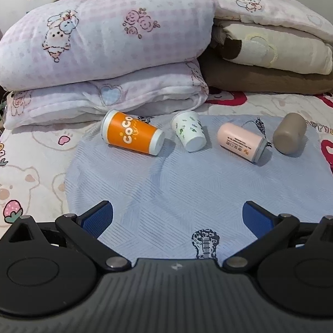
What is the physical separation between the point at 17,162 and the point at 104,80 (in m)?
0.351

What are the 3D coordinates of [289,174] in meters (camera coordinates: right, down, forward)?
(0.295, 0.022, 0.431)

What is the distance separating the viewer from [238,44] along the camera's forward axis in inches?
20.41

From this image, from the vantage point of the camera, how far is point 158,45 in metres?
0.429

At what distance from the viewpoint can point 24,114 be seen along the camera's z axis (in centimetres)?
49.1

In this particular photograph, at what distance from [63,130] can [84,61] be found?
0.758ft

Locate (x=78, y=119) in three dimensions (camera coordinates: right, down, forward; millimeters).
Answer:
(-263, -138, 561)

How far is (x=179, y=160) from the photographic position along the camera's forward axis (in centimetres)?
46.9

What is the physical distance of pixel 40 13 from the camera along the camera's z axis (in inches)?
15.24

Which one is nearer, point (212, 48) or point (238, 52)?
point (238, 52)

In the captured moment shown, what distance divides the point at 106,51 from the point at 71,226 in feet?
1.512

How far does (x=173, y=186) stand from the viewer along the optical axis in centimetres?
42.6

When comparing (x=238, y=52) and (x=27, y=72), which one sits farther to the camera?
(x=238, y=52)

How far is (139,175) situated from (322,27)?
0.822 meters

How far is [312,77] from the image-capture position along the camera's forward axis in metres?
0.610

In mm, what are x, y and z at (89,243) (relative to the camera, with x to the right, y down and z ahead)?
(-31, 31, 74)

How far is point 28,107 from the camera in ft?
1.585

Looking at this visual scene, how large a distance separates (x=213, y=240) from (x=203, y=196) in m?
0.096

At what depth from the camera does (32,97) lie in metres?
0.479

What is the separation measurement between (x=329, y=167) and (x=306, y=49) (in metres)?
0.434

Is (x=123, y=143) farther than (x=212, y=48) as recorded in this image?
No

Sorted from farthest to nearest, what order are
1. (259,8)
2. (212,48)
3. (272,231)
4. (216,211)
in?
(212,48) → (259,8) → (216,211) → (272,231)

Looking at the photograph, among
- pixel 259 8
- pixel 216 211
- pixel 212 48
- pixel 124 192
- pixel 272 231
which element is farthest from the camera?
pixel 212 48
